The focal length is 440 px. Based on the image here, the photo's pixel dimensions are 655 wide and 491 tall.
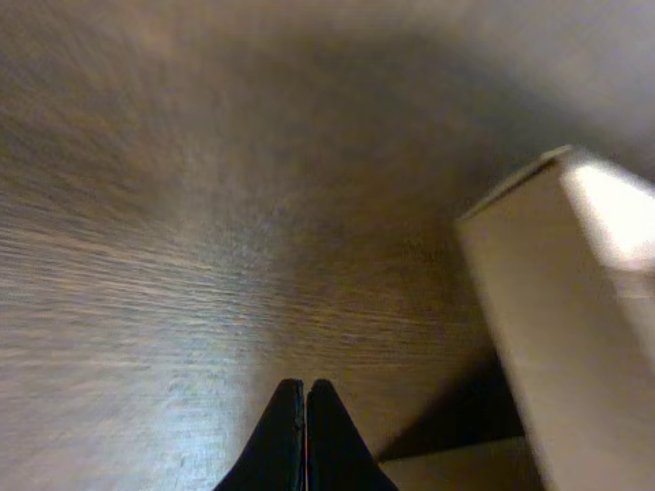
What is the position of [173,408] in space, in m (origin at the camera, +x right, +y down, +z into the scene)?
(-0.043, 0.046, 0.123)

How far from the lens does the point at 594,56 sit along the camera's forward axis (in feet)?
0.612

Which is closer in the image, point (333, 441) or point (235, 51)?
point (333, 441)

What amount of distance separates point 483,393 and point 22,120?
0.201 metres

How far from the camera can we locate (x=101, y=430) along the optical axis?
114 millimetres

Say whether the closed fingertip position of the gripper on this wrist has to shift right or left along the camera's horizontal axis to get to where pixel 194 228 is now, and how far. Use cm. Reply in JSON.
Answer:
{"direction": "left", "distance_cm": 3.1}

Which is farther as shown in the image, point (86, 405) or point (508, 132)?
point (508, 132)

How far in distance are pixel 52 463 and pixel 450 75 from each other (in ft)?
0.530

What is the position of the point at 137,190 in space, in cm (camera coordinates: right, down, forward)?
(-4.5, -1.3, 10.4)

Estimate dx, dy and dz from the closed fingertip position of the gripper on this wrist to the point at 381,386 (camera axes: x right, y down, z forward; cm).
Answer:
(2.4, 1.9, 7.2)

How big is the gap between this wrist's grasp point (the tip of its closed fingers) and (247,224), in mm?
51

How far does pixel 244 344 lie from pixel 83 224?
0.056m

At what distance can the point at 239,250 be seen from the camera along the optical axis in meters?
0.122

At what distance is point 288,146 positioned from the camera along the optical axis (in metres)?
0.123

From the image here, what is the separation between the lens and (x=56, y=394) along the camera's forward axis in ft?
0.346

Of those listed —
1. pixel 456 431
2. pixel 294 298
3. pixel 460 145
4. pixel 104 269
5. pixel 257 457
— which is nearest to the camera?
pixel 257 457

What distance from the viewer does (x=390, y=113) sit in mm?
138

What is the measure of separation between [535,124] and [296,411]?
155mm

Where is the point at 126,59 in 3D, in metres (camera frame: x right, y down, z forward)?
(-0.045, -0.041, 0.096)

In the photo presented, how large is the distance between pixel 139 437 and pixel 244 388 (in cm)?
3.2

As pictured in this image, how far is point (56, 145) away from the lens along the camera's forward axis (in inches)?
3.67

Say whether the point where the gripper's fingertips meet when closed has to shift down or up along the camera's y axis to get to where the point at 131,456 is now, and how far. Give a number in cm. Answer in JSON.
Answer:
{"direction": "down", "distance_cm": 2.4}

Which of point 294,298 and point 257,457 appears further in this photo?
point 294,298

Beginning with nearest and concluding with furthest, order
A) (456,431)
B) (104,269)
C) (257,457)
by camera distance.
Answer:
(257,457), (104,269), (456,431)

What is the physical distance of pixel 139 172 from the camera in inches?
4.08

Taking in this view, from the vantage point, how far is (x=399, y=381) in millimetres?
171

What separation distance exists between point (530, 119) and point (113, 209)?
0.504ft
